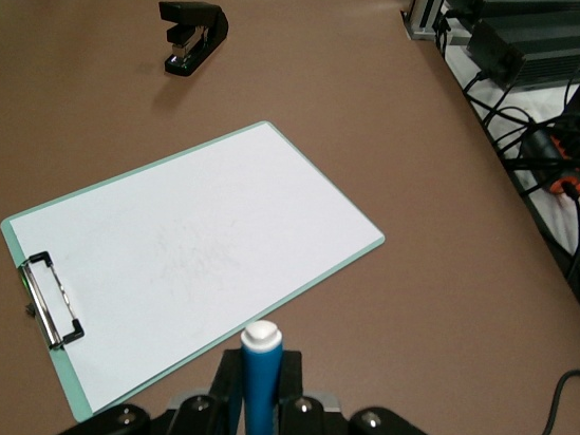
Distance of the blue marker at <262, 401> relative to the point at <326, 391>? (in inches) 7.1
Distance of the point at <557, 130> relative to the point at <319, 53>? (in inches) 13.7
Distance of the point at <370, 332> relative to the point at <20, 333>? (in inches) 11.3
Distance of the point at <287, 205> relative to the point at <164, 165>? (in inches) 5.7
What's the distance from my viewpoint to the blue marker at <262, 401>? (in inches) 6.0
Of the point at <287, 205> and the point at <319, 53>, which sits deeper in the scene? point at <319, 53>
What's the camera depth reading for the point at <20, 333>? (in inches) 12.8
